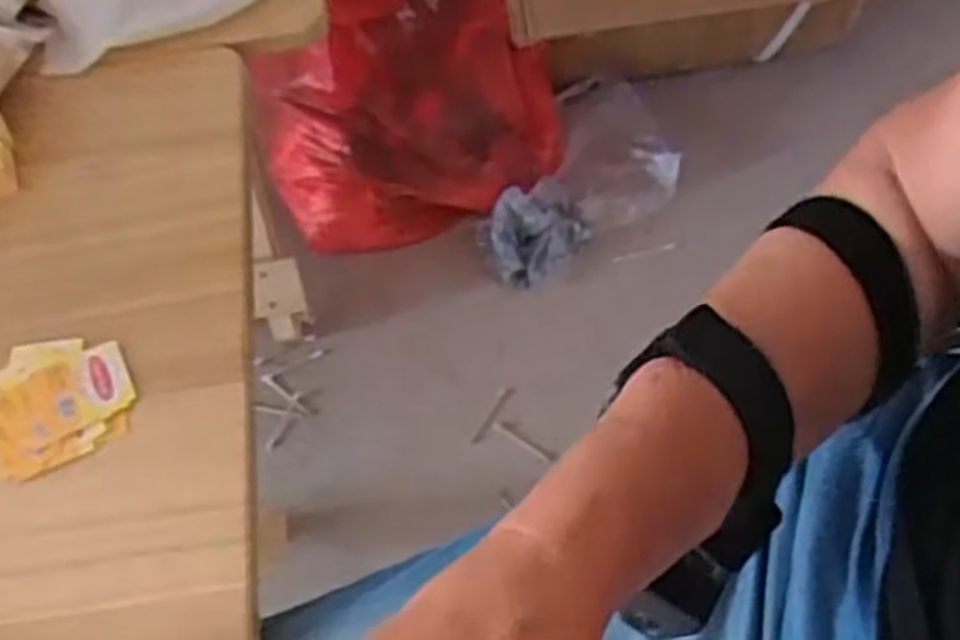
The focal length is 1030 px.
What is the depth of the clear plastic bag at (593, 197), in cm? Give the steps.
Edge pixels: (489, 265), (679, 150)
Physical span ≈ 25.6 cm
Span in the image = √((679 − 489)² + (265 − 150)²) = 222 px
Depth = focal length × physical span ÷ span in the image = 1030 × 25.6 ÷ 222 = 118.8 cm
